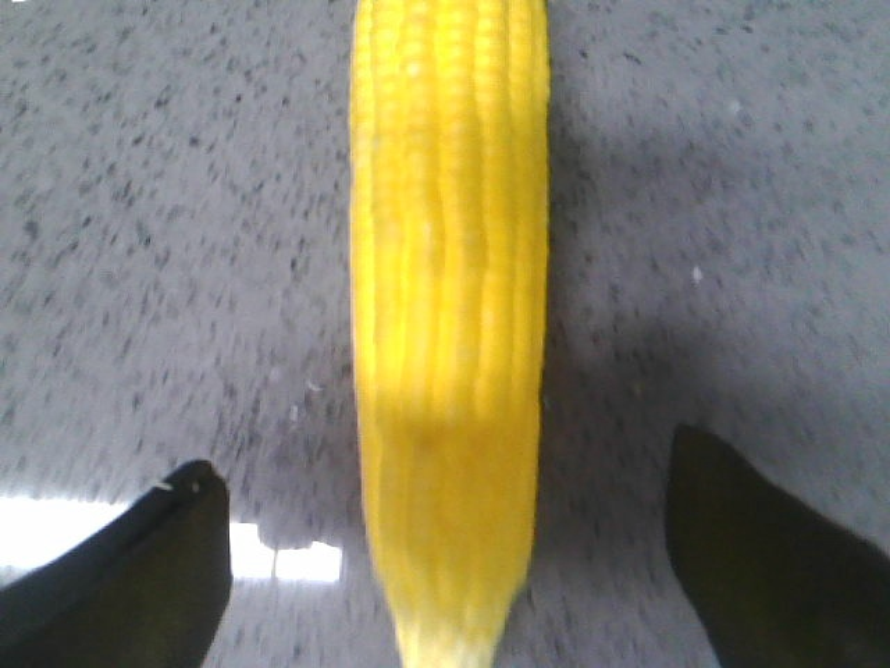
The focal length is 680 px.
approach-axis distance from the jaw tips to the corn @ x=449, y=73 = 0.065 meters
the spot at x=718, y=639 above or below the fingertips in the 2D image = below
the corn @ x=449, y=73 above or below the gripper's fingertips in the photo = above
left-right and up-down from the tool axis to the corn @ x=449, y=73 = left: 0.001 meters, then up: 0.068 meters
